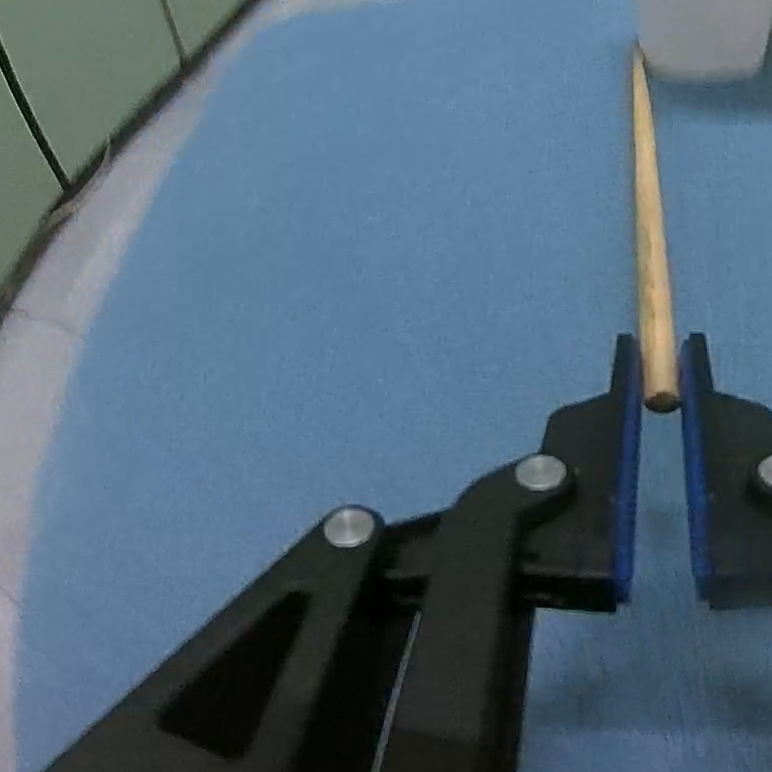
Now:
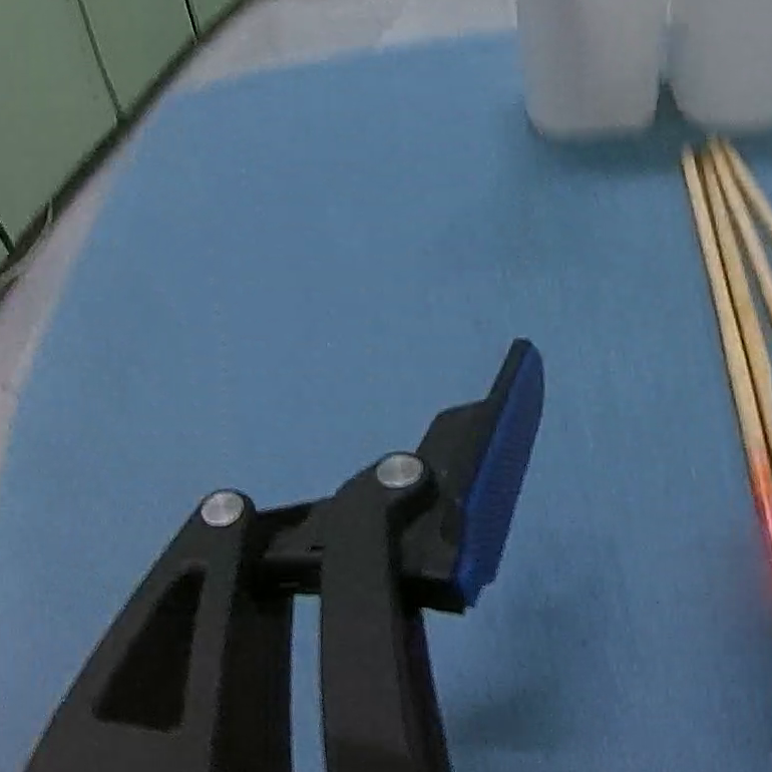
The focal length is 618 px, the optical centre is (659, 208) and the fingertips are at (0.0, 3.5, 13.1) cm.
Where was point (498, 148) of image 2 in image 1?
[597, 89]
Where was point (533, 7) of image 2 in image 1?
out of view
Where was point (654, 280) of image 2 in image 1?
[769, 215]
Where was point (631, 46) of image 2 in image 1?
out of view
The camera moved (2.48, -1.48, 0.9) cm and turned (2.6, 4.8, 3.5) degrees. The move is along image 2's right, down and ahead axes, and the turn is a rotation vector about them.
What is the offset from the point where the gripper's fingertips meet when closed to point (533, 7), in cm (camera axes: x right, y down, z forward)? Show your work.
Same point in image 1: out of view, so can't triangulate
Depth by eye: about 25.5 cm
Right of the camera: about -5.4 cm
Down from the camera: about -8.7 cm
Offset = (right, down, depth) - fingertips = (-5.4, -8.7, 25.5) - (0.0, 3.5, 13.1) = (-5.4, -12.2, 12.4) cm
Between the fingers? no
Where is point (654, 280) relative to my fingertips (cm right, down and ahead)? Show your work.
Same point in image 1: (769, 215)
Lens distortion: small
Without the rotation = (769, 215) rotated by (-2.6, -4.8, -3.5) degrees = (717, 238)
Disparity in x = 717 - 654 = 63 px
Pixels from centre = 717 - 659 = 58 px
Depth = (focal length * move right - pixels from centre * move ahead) / disparity = (618 * 2.48 - 58 * 0.9) / 63 = (1532.64 - 52.2) / 63 = 1480.44 / 63 = 23.5 cm
Right of the camera = (x - centre x) * depth / focal length = (654 - 659) * 23.5 / 618 = -0.2 cm
Down from the camera = (y - centre y) * depth / focal length = (280 - 208) * 23.5 / 618 = 2.7 cm
Offset = (right, down, depth) - fingertips = (-0.2, 2.7, 23.5) - (0.0, 3.5, 13.1) = (-0.2, -0.8, 10.4) cm
Between the fingers? no
